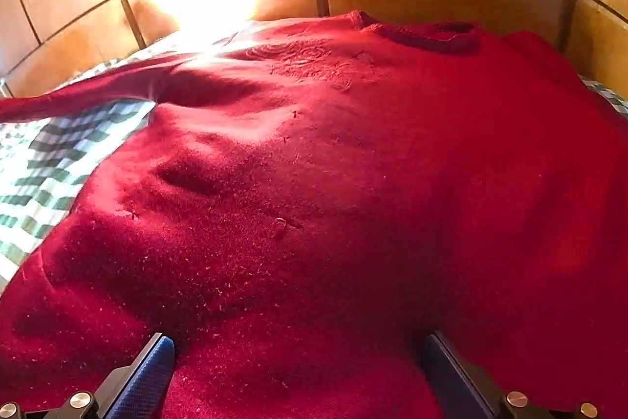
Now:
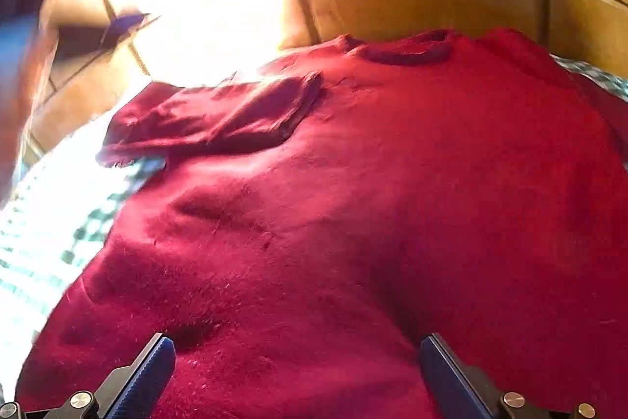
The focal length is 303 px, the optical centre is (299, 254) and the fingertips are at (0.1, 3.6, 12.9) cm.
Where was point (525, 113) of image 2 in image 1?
[551, 121]
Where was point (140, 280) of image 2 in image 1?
[112, 264]
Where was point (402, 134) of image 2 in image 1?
[425, 119]
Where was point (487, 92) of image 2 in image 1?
[513, 93]
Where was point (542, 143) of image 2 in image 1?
[568, 153]
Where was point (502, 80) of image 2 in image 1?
[530, 84]
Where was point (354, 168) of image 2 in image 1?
[375, 150]
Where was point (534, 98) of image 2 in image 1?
[560, 107]
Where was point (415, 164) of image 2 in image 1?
[440, 154]
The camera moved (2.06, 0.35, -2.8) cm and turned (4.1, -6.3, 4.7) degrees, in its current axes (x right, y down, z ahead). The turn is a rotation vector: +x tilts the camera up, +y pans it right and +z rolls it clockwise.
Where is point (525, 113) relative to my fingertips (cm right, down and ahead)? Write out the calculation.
Match in image 1: (551, 121)
Lens distortion: too large to triangulate
Estimated depth ≈ 15.4 cm
Right of the camera ≈ 16.3 cm
Down from the camera ≈ -10.2 cm
Offset = (right, down, depth) - fingertips = (16.3, -10.2, 15.4) - (0.1, 3.6, 12.9) = (16.2, -13.8, 2.5) cm
Between the fingers? no
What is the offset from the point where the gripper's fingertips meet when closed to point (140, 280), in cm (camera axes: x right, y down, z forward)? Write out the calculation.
Match in image 1: (112, 264)
Lens distortion: too large to triangulate
Estimated depth ≈ 16.9 cm
Right of the camera ≈ -9.9 cm
Down from the camera ≈ 1.6 cm
Offset = (right, down, depth) - fingertips = (-9.9, 1.6, 16.9) - (0.1, 3.6, 12.9) = (-10.0, -2.0, 4.0) cm
Between the fingers? no
